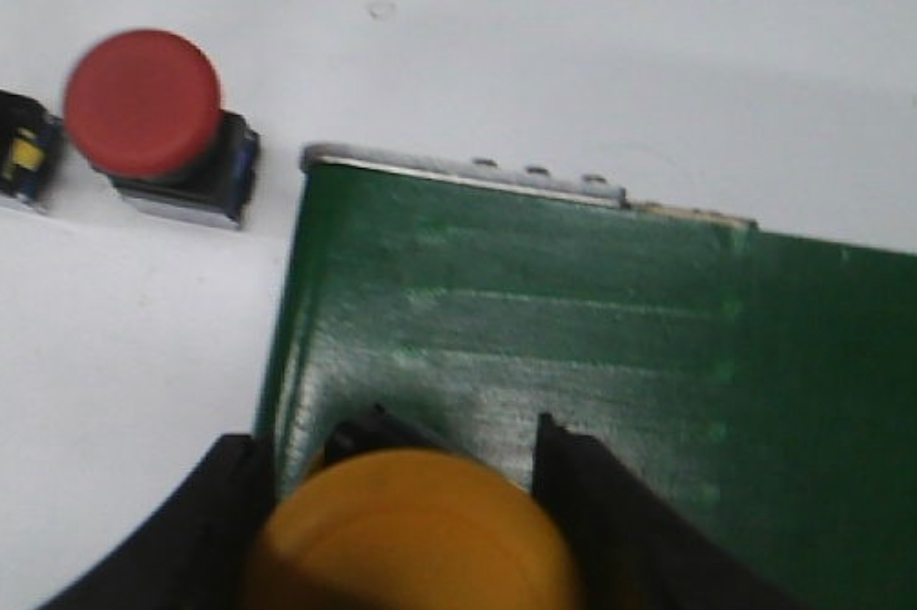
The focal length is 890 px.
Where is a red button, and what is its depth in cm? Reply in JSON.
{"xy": [141, 106], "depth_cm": 21.5}
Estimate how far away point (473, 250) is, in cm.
21.6
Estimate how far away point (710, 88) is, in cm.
29.6
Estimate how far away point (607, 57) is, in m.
0.30
